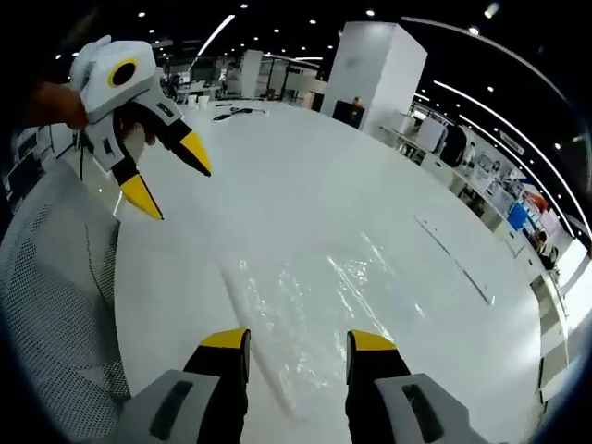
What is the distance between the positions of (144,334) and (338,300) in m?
0.220

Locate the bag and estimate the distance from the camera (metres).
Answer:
(306,301), 0.210 metres

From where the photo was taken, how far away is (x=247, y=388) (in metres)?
0.130

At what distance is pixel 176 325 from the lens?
15.3 cm

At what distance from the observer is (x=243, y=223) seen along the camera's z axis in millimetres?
276

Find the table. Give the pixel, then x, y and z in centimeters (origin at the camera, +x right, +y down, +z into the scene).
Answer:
(306, 176), at (2.1, -13.4, 42.2)

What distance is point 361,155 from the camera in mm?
659

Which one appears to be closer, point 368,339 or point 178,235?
point 368,339

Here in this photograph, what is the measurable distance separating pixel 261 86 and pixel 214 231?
5813 mm

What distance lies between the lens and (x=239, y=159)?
422mm

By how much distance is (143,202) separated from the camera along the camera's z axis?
0.127 metres

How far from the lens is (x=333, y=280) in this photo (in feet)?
0.778

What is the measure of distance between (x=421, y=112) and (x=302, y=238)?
19.891ft

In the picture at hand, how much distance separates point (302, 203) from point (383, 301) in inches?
8.31

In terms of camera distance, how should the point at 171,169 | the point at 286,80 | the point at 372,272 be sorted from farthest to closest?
1. the point at 286,80
2. the point at 171,169
3. the point at 372,272

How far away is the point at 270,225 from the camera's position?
0.933 ft

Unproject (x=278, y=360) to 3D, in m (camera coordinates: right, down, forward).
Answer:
(-0.017, 0.117, 0.156)

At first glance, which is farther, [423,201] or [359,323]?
[423,201]

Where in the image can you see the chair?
(55,305)

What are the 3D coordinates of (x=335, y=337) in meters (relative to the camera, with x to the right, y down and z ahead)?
(0.040, 0.107, 0.184)
